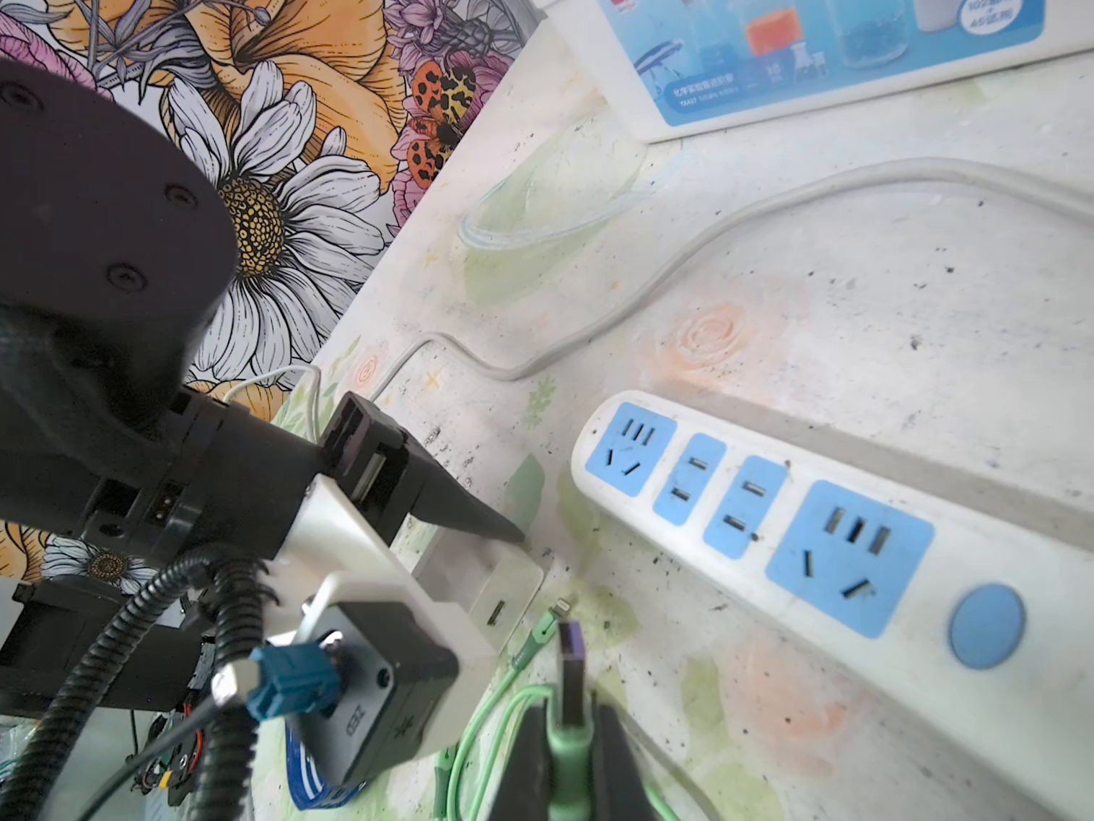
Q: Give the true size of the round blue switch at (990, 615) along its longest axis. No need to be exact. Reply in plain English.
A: Tip to tip, the round blue switch at (990, 615) measures about 2 centimeters.
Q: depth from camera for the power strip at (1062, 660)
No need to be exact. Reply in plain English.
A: The depth of the power strip at (1062, 660) is 11 centimeters.
